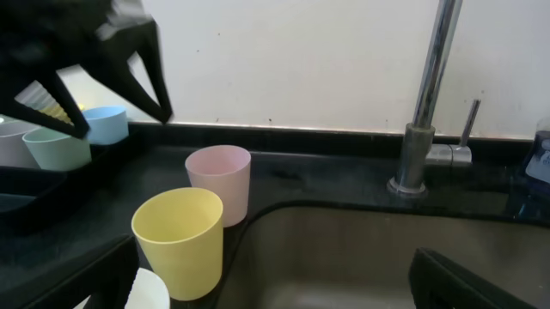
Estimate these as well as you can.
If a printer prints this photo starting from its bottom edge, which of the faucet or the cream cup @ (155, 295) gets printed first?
the cream cup

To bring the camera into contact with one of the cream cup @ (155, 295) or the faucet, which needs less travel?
the cream cup

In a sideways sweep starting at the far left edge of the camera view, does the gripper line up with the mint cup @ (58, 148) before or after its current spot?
before

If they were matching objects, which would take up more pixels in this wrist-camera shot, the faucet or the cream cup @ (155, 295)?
the cream cup

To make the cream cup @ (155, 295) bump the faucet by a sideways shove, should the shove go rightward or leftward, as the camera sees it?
rightward

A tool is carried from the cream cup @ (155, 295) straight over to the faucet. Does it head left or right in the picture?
right

